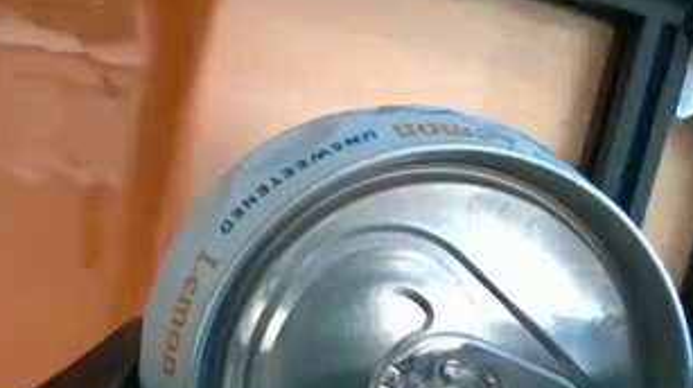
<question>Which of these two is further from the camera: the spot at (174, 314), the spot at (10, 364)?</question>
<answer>the spot at (10, 364)</answer>
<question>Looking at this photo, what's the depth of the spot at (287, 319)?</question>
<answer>about 7.9 cm</answer>
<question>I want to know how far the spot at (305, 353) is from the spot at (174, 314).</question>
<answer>about 1.5 cm</answer>
